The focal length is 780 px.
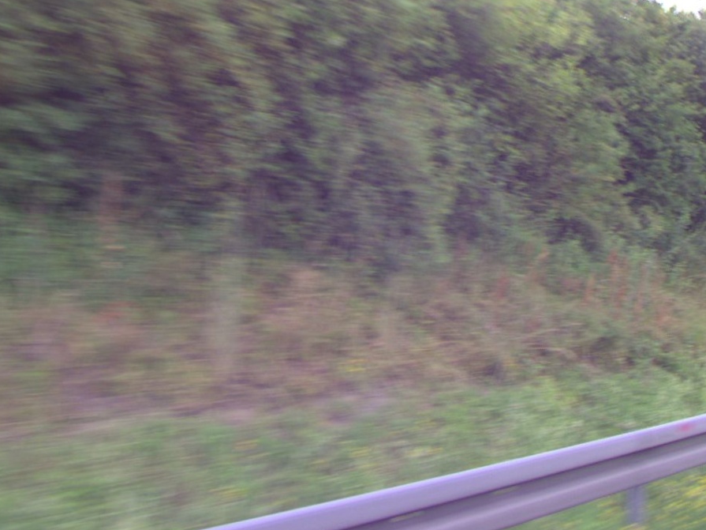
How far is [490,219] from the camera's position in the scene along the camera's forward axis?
11.7 m

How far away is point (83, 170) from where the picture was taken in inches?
286

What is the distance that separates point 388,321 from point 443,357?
673 millimetres

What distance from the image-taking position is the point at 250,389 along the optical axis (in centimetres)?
638

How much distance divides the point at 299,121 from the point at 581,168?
5777 mm

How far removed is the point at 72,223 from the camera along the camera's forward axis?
7252mm

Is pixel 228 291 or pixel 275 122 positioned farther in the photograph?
pixel 275 122

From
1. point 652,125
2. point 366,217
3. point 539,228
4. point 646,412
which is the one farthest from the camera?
point 652,125

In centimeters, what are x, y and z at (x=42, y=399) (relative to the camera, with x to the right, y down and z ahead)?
(-218, 91, 550)

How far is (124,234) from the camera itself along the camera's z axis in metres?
7.08

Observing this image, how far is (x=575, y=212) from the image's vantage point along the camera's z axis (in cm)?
1295

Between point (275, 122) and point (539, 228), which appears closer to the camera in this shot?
point (275, 122)

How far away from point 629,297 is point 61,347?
8.33 m

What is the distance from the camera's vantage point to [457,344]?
8.60 m

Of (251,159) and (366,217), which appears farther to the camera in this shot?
(366,217)

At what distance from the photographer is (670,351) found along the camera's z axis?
10.8 metres

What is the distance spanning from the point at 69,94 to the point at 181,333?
2631 millimetres

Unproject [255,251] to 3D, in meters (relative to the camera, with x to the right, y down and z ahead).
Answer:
(-1.05, -0.14, 8.40)

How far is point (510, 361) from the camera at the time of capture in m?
8.38

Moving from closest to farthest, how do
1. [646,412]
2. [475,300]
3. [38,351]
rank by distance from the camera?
[38,351], [646,412], [475,300]

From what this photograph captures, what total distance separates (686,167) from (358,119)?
8.81 m

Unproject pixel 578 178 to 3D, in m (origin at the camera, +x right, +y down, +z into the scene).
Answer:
(3.92, -1.43, 13.58)

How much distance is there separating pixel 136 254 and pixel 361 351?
7.39 feet
